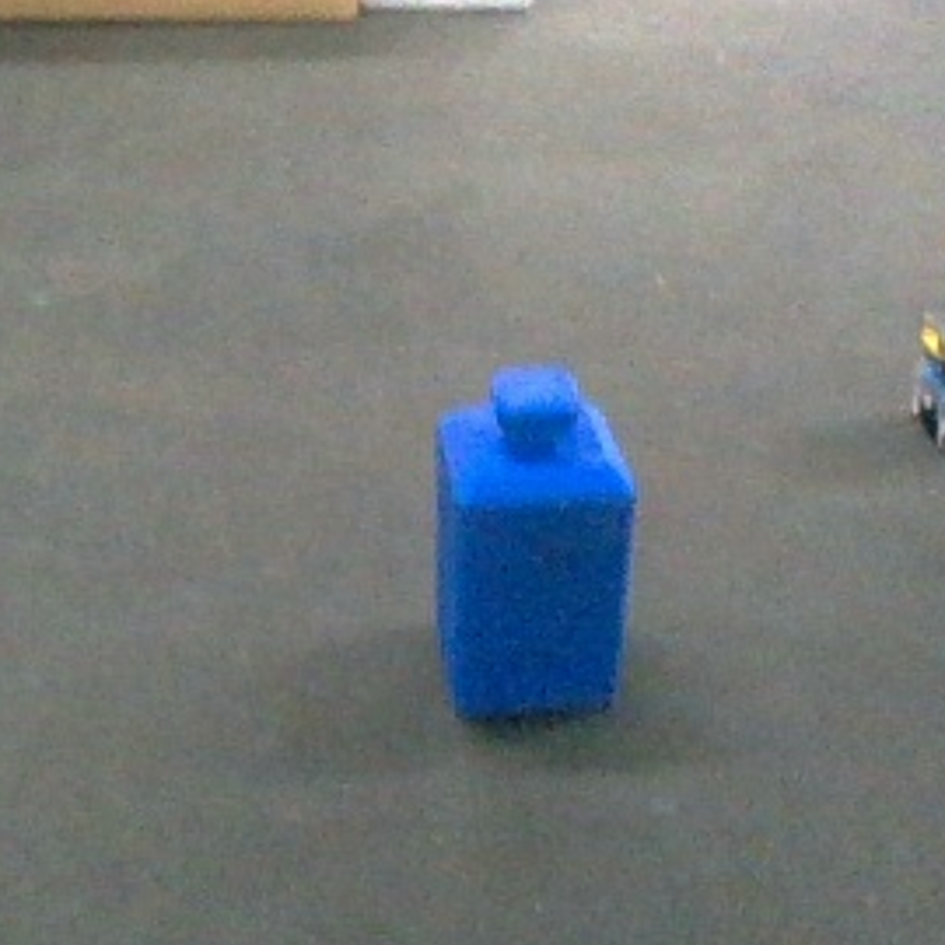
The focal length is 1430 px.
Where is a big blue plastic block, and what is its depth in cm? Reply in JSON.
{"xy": [537, 484], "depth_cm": 35.6}
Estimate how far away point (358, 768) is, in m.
0.375
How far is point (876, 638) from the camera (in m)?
0.417
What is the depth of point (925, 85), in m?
0.956
